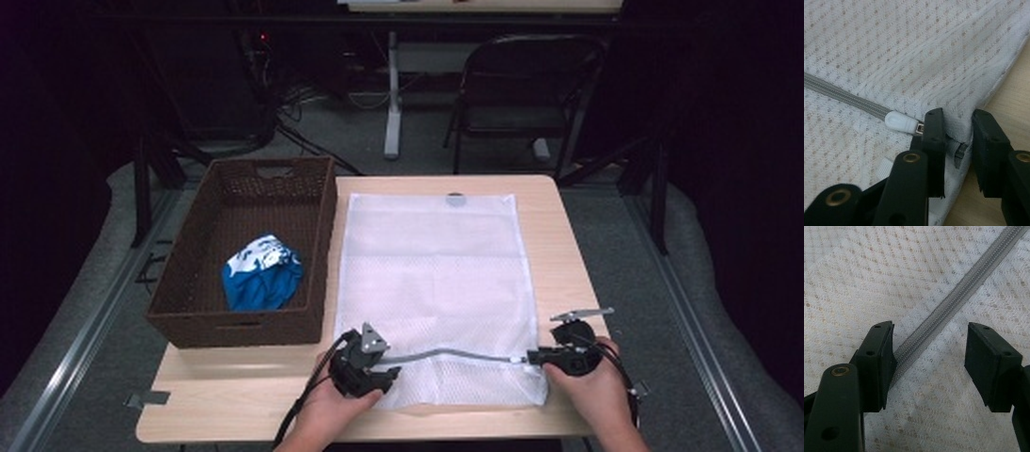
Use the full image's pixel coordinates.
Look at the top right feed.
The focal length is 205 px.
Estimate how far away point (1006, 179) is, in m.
0.074
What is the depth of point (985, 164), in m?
0.076
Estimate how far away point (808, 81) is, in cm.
14.4
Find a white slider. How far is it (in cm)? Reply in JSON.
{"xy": [900, 122], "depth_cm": 10.7}
